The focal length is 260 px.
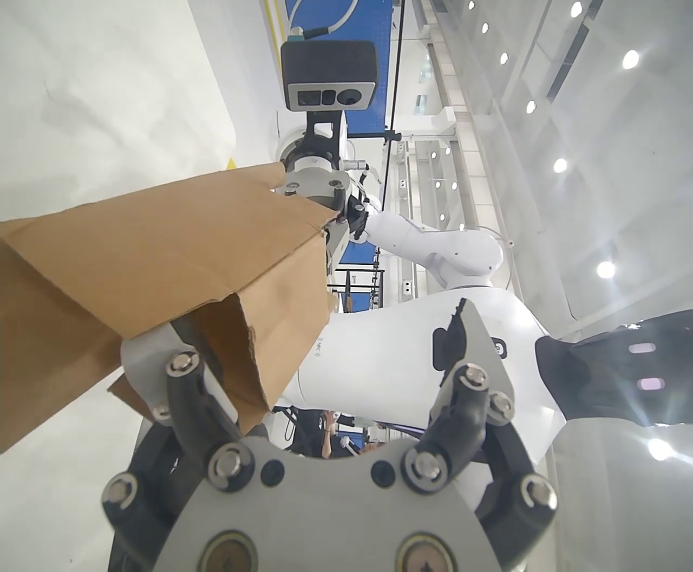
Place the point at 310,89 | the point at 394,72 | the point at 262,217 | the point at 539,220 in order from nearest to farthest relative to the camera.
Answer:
the point at 262,217, the point at 310,89, the point at 394,72, the point at 539,220

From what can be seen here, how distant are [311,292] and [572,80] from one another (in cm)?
585.3

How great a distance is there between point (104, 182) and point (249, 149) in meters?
1.973

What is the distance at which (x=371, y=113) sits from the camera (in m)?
2.890

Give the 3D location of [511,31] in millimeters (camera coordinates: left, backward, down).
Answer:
(-3365, -4328, -4835)

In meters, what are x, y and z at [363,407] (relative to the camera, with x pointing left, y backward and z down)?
(-0.059, -0.469, 0.213)

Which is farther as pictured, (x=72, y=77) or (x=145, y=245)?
(x=72, y=77)

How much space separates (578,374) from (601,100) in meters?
5.062

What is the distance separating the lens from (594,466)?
2.884 metres

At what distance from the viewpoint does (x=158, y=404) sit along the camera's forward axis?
74mm

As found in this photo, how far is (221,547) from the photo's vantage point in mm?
46

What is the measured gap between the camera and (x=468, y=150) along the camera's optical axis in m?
5.313

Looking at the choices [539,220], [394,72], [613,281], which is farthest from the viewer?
[539,220]

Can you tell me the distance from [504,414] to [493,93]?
280.21 inches

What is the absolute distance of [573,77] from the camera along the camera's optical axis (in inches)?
136.07

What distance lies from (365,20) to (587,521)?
6150 millimetres

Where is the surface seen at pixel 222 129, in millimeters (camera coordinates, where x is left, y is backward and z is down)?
(239, -552, -354)

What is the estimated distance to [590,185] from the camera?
11.099ft

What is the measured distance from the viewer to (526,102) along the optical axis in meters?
4.332

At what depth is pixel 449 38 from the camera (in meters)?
5.587

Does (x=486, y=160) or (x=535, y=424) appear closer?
(x=535, y=424)

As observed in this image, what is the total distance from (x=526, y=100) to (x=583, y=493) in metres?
6.171
